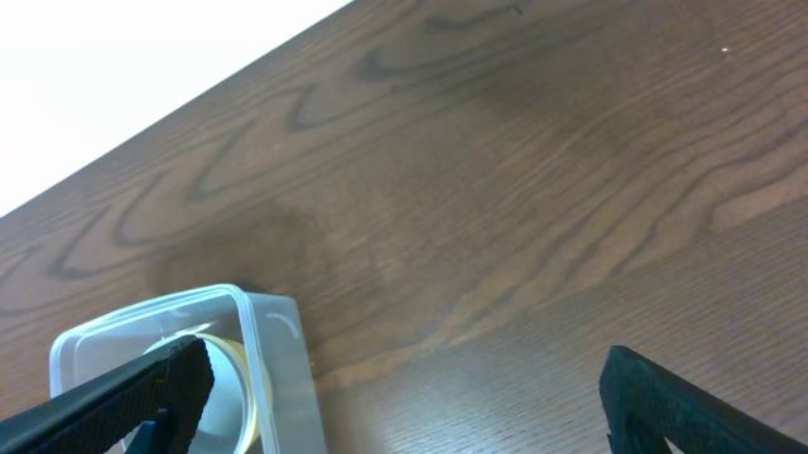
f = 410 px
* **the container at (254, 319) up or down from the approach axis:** Down
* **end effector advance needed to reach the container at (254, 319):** 16.6 centimetres
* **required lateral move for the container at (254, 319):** Left
